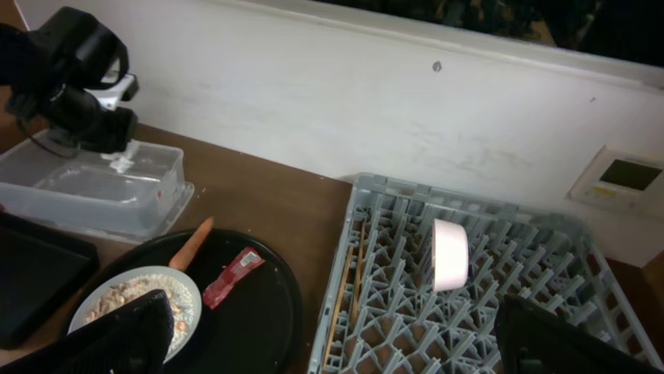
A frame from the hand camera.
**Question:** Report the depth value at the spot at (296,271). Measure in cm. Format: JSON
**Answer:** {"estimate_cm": 64.8}

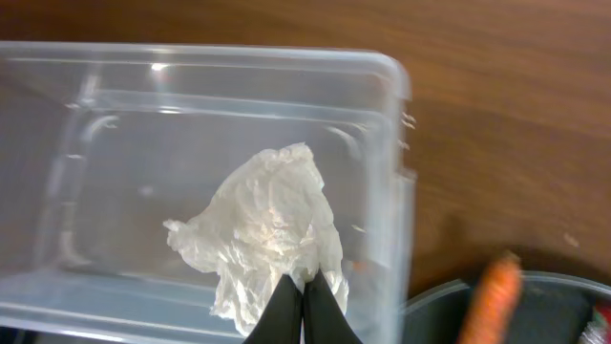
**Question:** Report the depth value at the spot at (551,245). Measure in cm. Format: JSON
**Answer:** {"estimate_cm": 26.4}

